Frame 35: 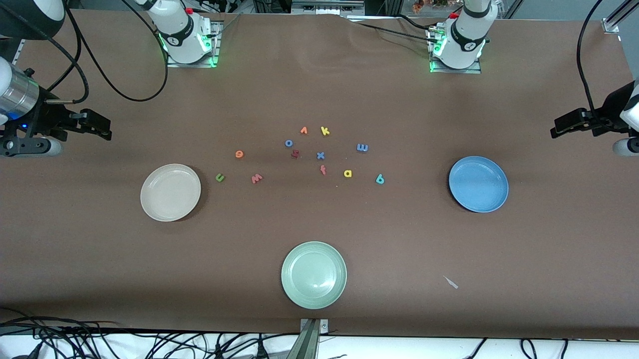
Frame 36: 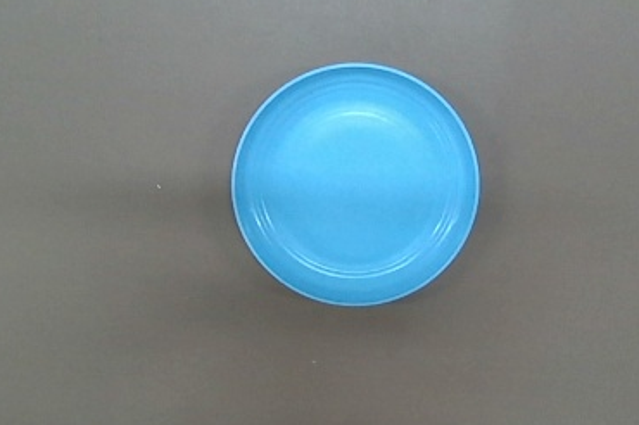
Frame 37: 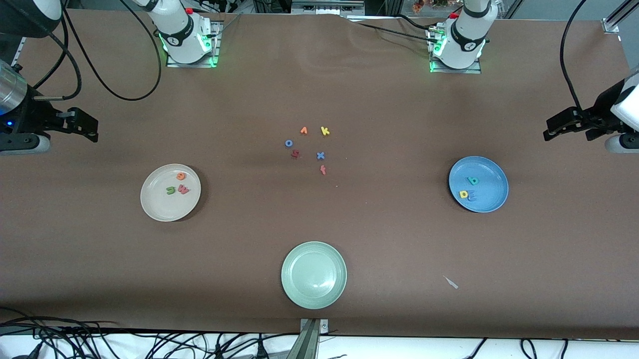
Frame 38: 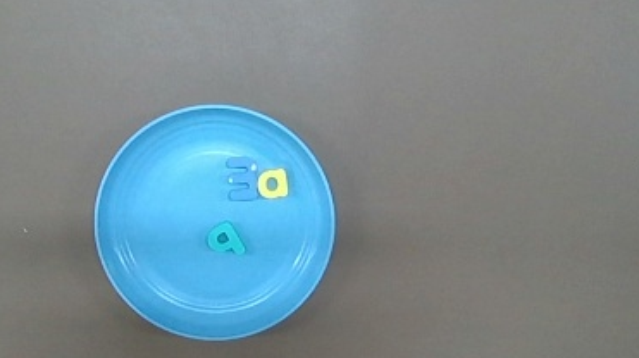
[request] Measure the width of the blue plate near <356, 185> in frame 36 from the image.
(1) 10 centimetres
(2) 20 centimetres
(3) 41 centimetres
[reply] 2
